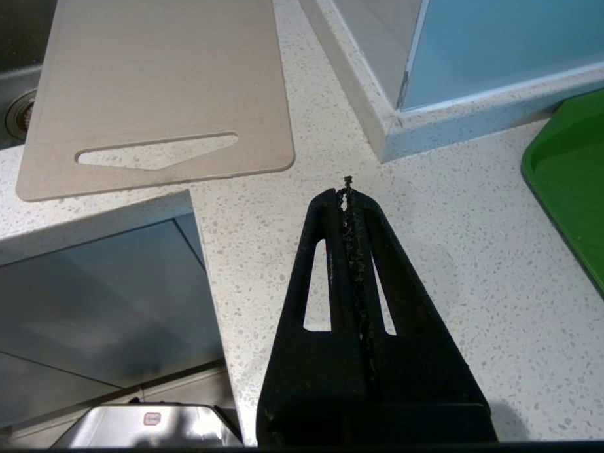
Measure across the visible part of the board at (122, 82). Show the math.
Real size ≈ 23.7 cm
Endpoints: (37, 93), (281, 63)
Apparent size = √((281 − 37)² + (93 − 63)²) = 246 px
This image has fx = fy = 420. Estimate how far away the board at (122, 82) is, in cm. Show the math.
Depth = focal length × real size ÷ apparent size = 420 × 23.7 ÷ 246 = 40.5 cm
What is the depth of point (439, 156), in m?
0.359
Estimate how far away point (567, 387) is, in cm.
26.9
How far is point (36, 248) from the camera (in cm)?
36.8
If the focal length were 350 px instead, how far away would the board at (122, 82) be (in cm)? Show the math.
Depth = focal length × real size ÷ apparent size = 350 × 23.7 ÷ 246 = 33.7 cm
